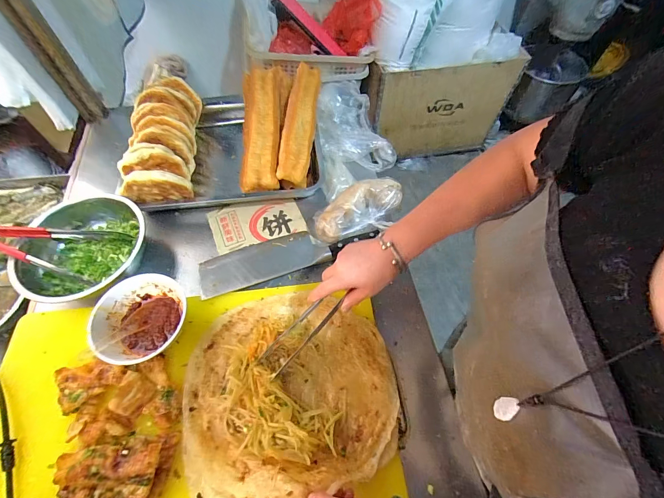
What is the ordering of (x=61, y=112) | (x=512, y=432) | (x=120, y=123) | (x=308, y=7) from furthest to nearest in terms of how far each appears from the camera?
(x=308, y=7)
(x=120, y=123)
(x=61, y=112)
(x=512, y=432)

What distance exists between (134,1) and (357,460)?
1.57m

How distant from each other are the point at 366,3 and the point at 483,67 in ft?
1.92

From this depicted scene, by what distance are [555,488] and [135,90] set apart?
190.4cm

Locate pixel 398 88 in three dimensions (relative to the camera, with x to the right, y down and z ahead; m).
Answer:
(0.288, -0.698, 1.363)

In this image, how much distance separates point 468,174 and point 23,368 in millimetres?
670

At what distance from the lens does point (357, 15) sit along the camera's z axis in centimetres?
120.2

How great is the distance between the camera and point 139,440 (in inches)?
15.94

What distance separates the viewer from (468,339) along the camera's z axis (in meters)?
0.32

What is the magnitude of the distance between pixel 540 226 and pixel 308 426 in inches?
13.81

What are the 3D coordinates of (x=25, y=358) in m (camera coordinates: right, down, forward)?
(-0.445, 0.159, 0.457)

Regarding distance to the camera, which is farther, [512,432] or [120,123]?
[120,123]

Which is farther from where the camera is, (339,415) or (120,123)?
(120,123)

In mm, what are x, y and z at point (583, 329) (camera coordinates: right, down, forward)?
(149, 47, 186)

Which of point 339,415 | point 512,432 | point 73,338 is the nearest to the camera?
point 512,432

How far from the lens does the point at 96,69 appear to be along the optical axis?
72.9 cm

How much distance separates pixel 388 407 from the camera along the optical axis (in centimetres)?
43.1

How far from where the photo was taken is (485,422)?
0.862 ft

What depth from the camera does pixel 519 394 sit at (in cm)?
21.8

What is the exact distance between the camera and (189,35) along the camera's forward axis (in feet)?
4.53

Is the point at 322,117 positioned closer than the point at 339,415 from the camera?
No

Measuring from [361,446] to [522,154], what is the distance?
0.41 metres

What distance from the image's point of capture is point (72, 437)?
396 millimetres
